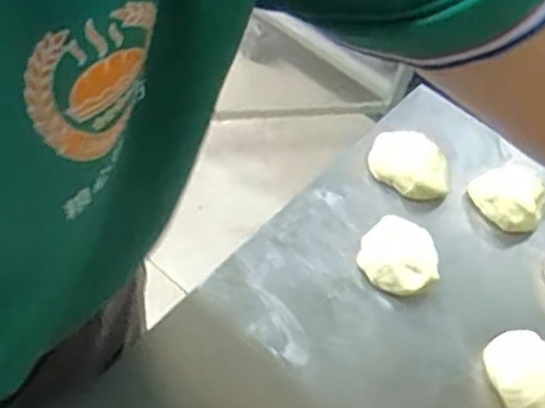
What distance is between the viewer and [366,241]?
627 mm

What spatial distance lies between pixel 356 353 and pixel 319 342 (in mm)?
32

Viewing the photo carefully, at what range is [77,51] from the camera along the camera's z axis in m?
0.226

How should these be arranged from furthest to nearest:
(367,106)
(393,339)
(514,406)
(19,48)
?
1. (367,106)
2. (393,339)
3. (514,406)
4. (19,48)

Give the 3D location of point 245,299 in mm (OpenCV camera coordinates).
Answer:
(-22, 76, 599)

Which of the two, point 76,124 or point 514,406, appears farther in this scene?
point 514,406

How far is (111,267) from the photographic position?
1.147ft

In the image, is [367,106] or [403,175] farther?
[367,106]

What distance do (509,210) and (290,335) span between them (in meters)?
0.227

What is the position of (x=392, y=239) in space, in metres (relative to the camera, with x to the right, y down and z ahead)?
(0.097, 0.029, 0.617)

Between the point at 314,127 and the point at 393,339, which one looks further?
the point at 314,127

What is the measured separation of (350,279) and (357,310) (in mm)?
27

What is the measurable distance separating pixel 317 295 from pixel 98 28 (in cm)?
42.1

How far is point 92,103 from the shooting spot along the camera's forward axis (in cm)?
23.6

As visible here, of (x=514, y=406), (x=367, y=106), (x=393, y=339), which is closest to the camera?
(x=514, y=406)

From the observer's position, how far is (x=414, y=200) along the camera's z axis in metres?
0.671

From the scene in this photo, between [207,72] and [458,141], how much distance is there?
48.3cm

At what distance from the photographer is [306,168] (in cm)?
172.7

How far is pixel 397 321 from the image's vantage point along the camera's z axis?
2.071 feet

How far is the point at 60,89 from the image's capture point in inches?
9.03

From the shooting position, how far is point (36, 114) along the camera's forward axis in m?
0.231

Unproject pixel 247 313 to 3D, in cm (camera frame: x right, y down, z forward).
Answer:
(-2.0, 8.7, 59.3)

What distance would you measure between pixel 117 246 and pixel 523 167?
17.59 inches
